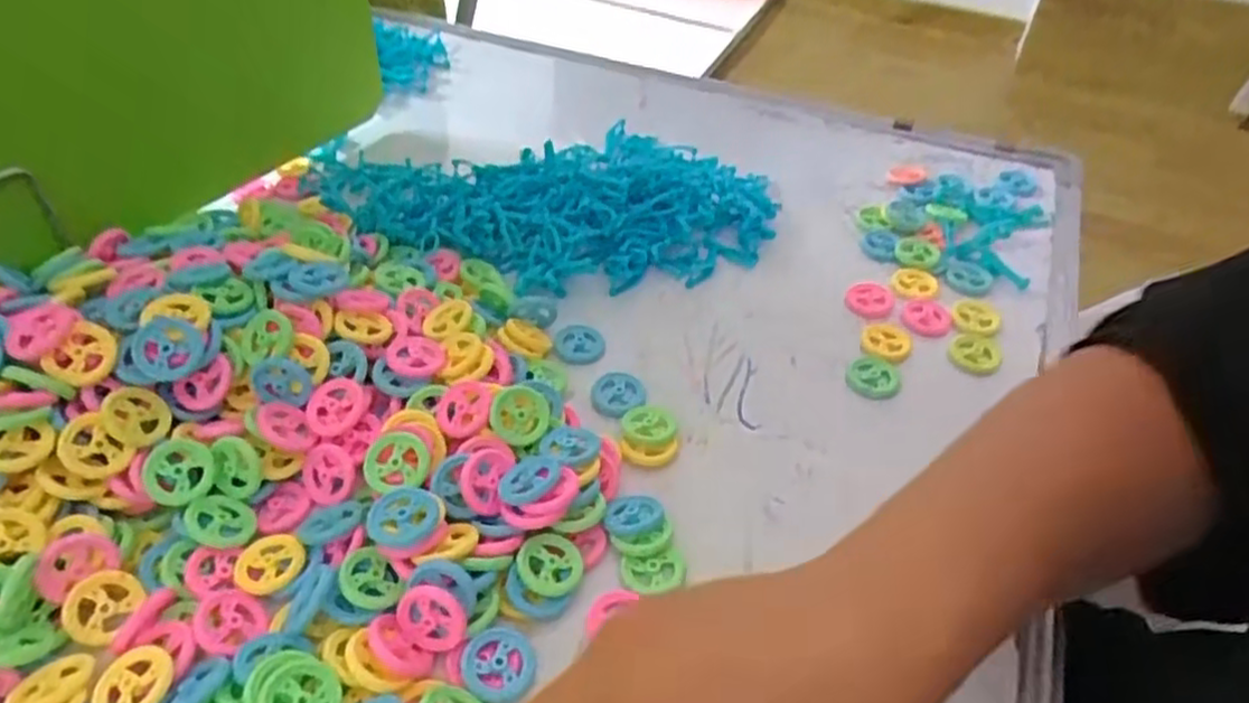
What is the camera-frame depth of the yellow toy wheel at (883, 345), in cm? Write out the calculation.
Edges: (860, 342), (913, 342)
True size parallel to the image plane: about 3.2 cm
Size in the image = 913 - 860 = 53 px
Focal length: about 790 px
Depth = focal length * true size / size in the image = 790 * 3.2 / 53 = 47.7 cm
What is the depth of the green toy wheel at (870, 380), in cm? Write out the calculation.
Edges: (845, 377), (901, 377)
True size parallel to the image plane: about 3.3 cm
Size in the image = 901 - 845 = 56 px
Depth = focal length * true size / size in the image = 790 * 3.3 / 56 = 46.6 cm
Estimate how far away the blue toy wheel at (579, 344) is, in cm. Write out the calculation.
Edges: (553, 344), (605, 344)
True size parallel to the image plane: about 3.1 cm
Size in the image = 605 - 553 = 52 px
Depth = focal length * true size / size in the image = 790 * 3.1 / 52 = 47.1 cm
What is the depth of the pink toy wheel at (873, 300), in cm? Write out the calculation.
Edges: (844, 300), (896, 300)
True size parallel to the image plane: about 3.4 cm
Size in the image = 896 - 844 = 52 px
Depth = focal length * true size / size in the image = 790 * 3.4 / 52 = 51.7 cm
